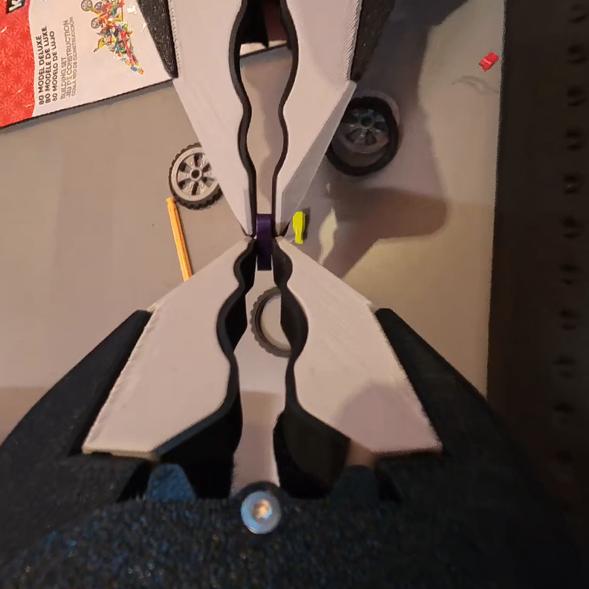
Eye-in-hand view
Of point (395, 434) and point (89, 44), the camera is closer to point (395, 434).
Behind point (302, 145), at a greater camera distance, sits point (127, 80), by one hundred thirty-five millimetres.
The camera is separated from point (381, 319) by ninety-five millimetres.
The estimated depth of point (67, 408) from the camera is sixty-eight millimetres.
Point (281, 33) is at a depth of one hundred sixty-three millimetres.
